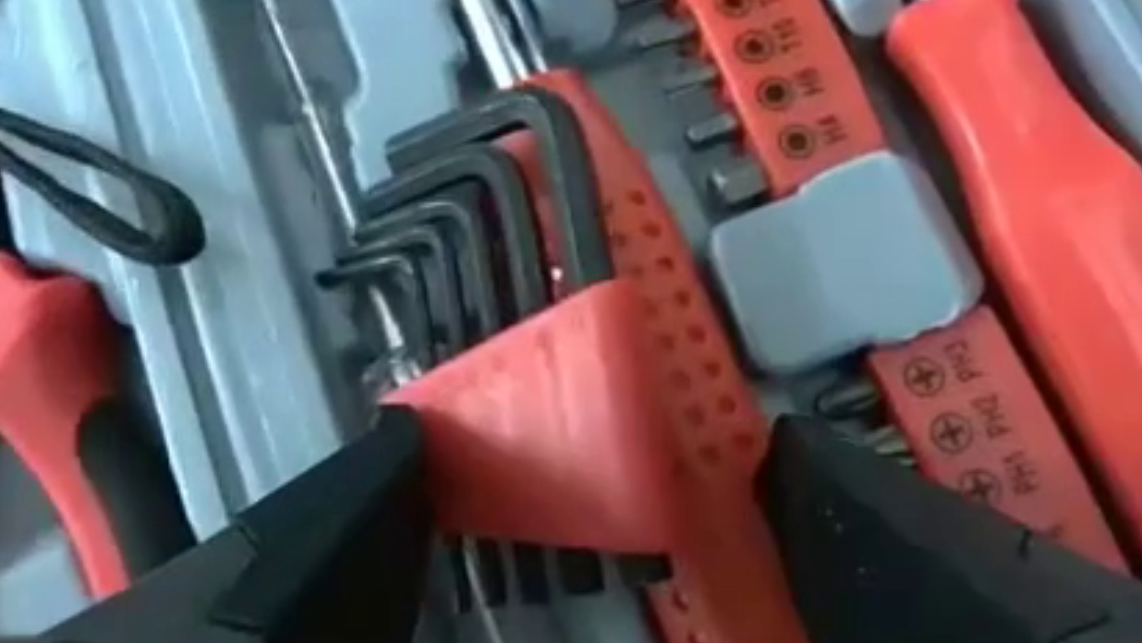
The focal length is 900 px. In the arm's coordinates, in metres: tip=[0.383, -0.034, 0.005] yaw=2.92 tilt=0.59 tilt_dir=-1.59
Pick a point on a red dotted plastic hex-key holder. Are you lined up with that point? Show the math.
Red dotted plastic hex-key holder: at (591, 417)
Spot straight below the gripper: (614, 457)
Gap right in the picture: about -0.002 m
Gap up in the picture: about 0.004 m
Picture right, in the arm's axes = (cos(yaw), sin(yaw)) = (cos(2.92), sin(2.92)) = (-0.976, 0.220)
Picture up, in the arm's axes = (-sin(yaw), cos(yaw)) = (-0.220, -0.976)
Move = gap right * picture right + gap up * picture up = -0.002 * (-0.976, 0.220) + 0.004 * (-0.220, -0.976) = (0.001, -0.004) m
Target = tip + move = (0.383, -0.034) + (0.001, -0.004) = (0.384, -0.038) m
Distance to move = sqrt(0.001^2 + (-0.004)^2) = 0.004 m
Lined up (within 0.02 m)? 0.004 < 0.02, so yes
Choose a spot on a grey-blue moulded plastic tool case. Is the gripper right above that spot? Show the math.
Grey-blue moulded plastic tool case: at (231, 245)
Spot straight below the gripper: (614, 457)
Gap right in the picture: about -0.049 m
Gap up in the picture: about 0.028 m
Picture right, in the arm's axes = (cos(yaw), sin(yaw)) = (cos(2.92), sin(2.92)) = (-0.976, 0.220)
Picture up, in the arm's axes = (-sin(yaw), cos(yaw)) = (-0.220, -0.976)
Move = gap right * picture right + gap up * picture up = -0.049 * (-0.976, 0.220) + 0.028 * (-0.220, -0.976) = (0.042, -0.038) m
Target = tip + move = (0.383, -0.034) + (0.042, -0.038) = (0.425, -0.072) m
Distance to move = sqrt(0.042^2 + (-0.038)^2) = 0.057 m
Lined up (within 0.02 m)? 0.057 >= 0.02, so no
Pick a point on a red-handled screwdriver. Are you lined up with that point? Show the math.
Red-handled screwdriver: at (1093, 306)
Spot straight below the gripper: (614, 457)
Gap right in the picture: about 0.057 m
Gap up in the picture: about 0.017 m
Picture right, in the arm's axes = (cos(yaw), sin(yaw)) = (cos(2.92), sin(2.92)) = (-0.976, 0.220)
Picture up, in the arm's axes = (-sin(yaw), cos(yaw)) = (-0.220, -0.976)
Move = gap right * picture right + gap up * picture up = 0.057 * (-0.976, 0.220) + 0.017 * (-0.220, -0.976) = (-0.059, -0.004) m
Target = tip + move = (0.383, -0.034) + (-0.059, -0.004) = (0.324, -0.038) m
Distance to move = sqrt((-0.059)^2 + (-0.004)^2) = 0.059 m
Lined up (within 0.02 m)? 0.059 >= 0.02, so no
